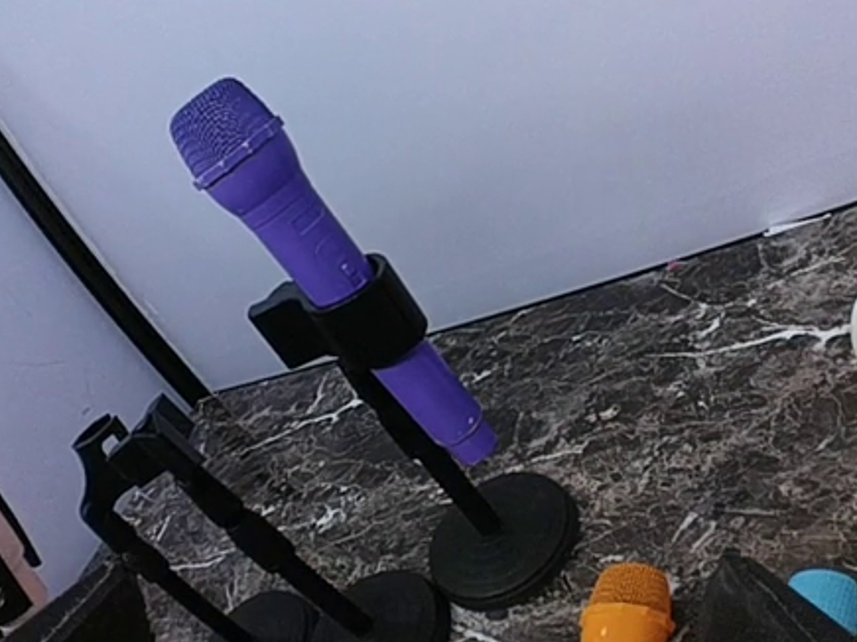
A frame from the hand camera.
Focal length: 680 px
> In the end effector's frame, what displacement reaches the purple microphone seen at x=235, y=146, in millimeters? Count right and down and forward as positive.
-81, -15, +205
> Should the TCP slide left or right to align with the black stand seen at x=503, y=544?
right
> how far ahead of the gripper tips is the black stand seen at x=503, y=544 along its axis
(Unit: millimeters)
234
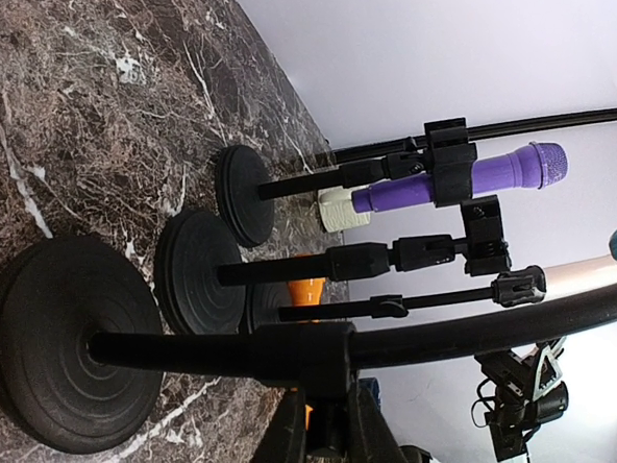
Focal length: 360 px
> In the end effector's frame, what displacement reaches the purple microphone seen at x=539, y=165, in millimeters? Positive means right and down and forward.
+212, -8, +234
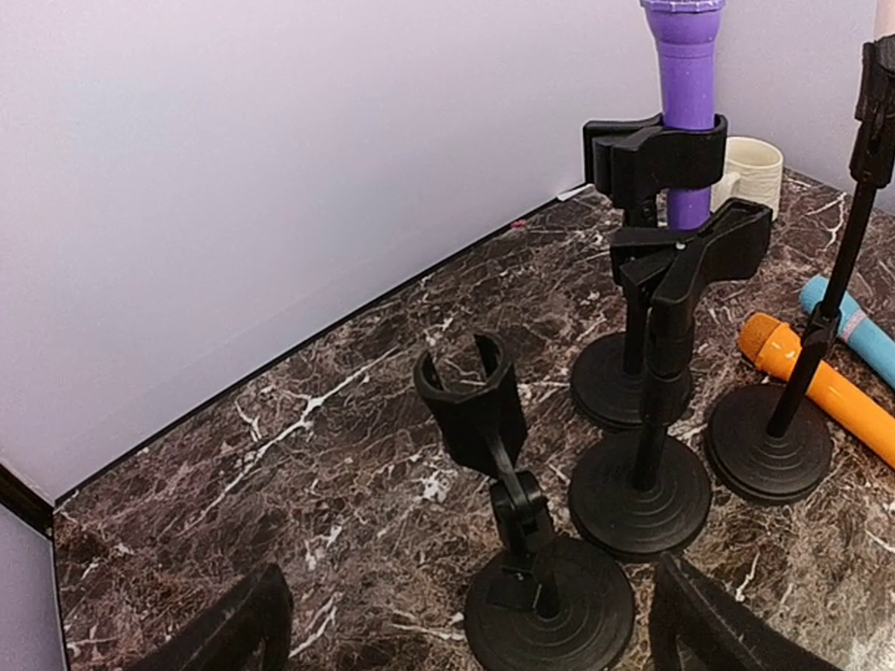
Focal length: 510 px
> In the end effector's frame, what displacement reaches the purple microphone seen at x=682, y=2, in millimeters? Count right and down and forward as positive.
+112, -157, +195
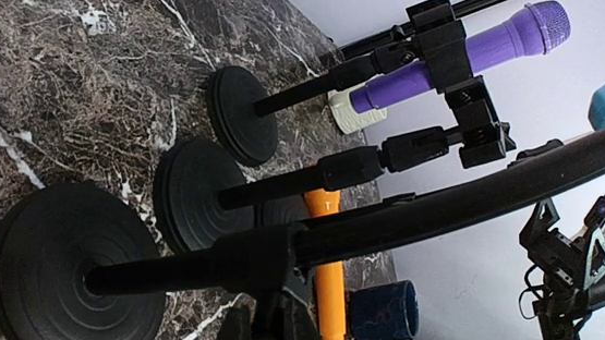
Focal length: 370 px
> In the end effector's frame, what displacement reaches the purple microphone seen at x=541, y=26, in millimeters? Use signs: + is right and down and forward.
+242, -61, +205
